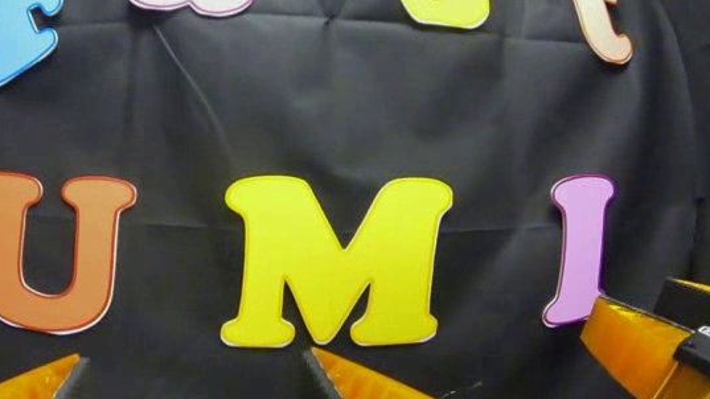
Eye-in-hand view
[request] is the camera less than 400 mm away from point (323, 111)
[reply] No
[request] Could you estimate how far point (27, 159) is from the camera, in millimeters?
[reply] 491
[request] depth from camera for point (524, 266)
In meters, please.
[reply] 0.664
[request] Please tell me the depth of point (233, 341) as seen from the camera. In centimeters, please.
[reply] 55.7
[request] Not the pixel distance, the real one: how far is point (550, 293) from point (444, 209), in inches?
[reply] 10.7
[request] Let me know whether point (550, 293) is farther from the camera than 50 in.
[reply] No
